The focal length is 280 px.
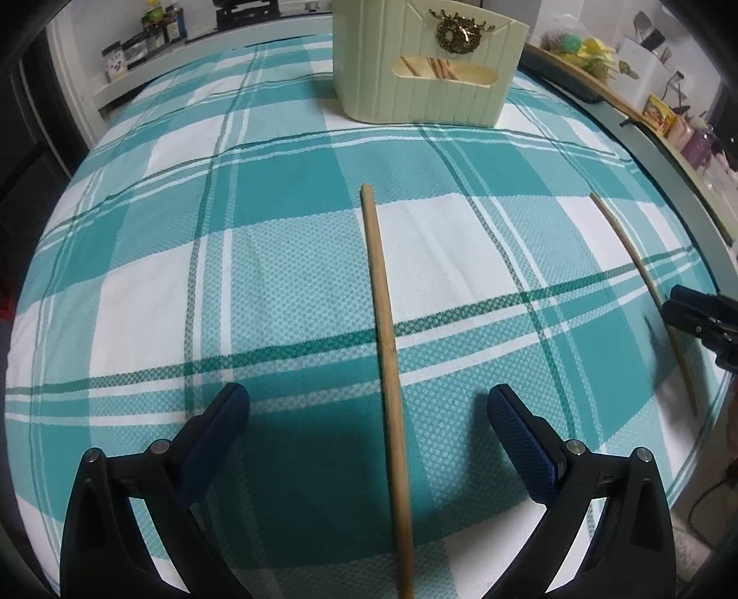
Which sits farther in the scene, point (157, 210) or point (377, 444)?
point (157, 210)

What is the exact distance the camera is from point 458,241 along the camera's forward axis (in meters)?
0.15

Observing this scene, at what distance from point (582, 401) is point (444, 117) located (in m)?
0.24

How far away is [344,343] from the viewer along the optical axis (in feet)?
0.40

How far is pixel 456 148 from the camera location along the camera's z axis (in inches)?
7.80

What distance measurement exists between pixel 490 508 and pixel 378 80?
27.8 centimetres

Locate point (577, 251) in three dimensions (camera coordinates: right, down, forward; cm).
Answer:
(14.9, -3.8, 15.9)

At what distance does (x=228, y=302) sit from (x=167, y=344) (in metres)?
0.04

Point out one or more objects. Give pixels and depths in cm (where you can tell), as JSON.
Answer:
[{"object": "teal checked tablecloth", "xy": [276, 286], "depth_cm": 13.3}, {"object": "small gold wreath ornament", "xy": [458, 32]}, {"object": "cream utensil holder", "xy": [425, 78], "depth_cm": 17.2}]

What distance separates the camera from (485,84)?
7.05 inches

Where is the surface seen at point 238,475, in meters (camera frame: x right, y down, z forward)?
(-0.053, 0.070, 0.093)

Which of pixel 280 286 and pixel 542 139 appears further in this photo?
pixel 542 139

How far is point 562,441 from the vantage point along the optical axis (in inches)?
2.52

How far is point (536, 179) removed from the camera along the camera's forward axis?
19.2 cm

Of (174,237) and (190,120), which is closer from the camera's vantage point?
(174,237)

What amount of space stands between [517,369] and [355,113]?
0.23 meters

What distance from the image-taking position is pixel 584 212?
18.1 centimetres

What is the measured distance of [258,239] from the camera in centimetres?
14.6
